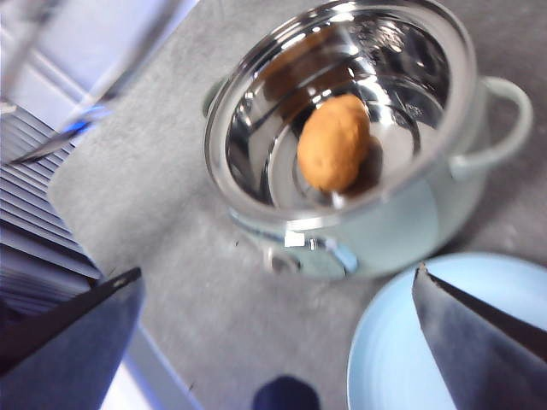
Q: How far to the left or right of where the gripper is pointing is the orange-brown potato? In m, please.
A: Right: 0.047 m.
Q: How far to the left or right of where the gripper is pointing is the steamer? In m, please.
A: Right: 0.092 m.
